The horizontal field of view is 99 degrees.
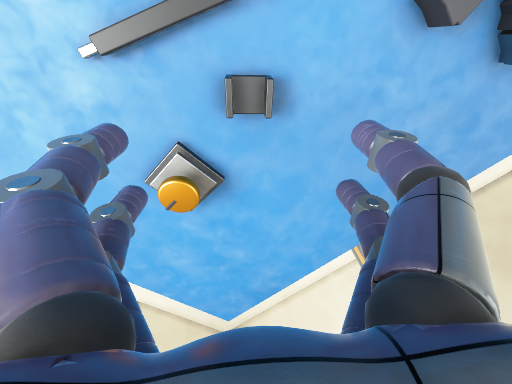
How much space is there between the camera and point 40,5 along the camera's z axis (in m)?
0.204

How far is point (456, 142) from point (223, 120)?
0.331 meters

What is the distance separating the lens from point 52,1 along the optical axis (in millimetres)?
203

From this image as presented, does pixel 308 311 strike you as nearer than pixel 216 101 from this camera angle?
No

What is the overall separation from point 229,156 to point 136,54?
14.9 cm

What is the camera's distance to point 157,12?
20.2 cm

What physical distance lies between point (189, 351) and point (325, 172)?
0.322m

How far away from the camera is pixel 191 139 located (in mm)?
286

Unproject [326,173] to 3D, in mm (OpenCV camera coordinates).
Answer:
(106, -28, 330)

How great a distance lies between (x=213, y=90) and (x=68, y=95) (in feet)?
0.532

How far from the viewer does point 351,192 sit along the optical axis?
0.154m

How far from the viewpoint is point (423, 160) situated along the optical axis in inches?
3.53

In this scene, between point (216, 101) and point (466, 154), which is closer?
point (216, 101)

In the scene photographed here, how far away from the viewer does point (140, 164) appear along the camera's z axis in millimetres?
301

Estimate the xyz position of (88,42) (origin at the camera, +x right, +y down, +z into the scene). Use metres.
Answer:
(-0.169, -0.151, 0.222)

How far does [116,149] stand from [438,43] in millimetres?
336

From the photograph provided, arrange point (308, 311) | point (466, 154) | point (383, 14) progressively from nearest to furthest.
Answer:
point (383, 14) < point (466, 154) < point (308, 311)

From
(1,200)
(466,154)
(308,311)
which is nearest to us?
(1,200)

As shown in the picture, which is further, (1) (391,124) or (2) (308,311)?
(2) (308,311)

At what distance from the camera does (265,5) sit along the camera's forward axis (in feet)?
0.706

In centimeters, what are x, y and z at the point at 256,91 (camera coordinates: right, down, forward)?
(0.1, -11.5, 25.1)

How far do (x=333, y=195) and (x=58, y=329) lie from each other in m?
0.356

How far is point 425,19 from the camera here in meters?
0.229
